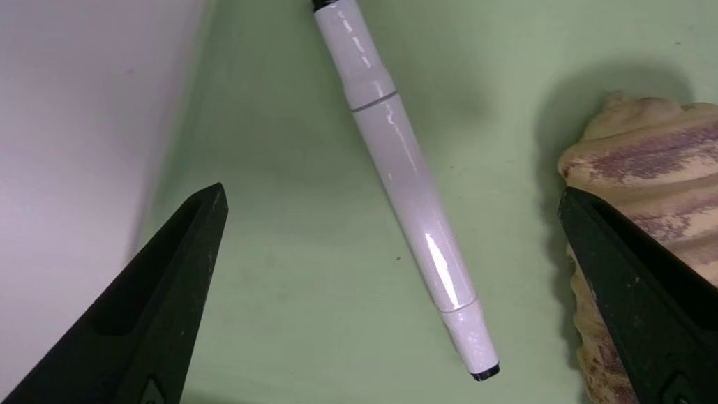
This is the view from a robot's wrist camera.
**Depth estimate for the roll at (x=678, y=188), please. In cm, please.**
13 cm

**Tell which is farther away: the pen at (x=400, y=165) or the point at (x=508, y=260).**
The point at (x=508, y=260)

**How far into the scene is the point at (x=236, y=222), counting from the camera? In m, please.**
0.16 m

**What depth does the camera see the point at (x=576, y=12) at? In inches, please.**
6 in

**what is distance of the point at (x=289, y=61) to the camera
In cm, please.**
15 cm

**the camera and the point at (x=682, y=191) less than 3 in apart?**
No

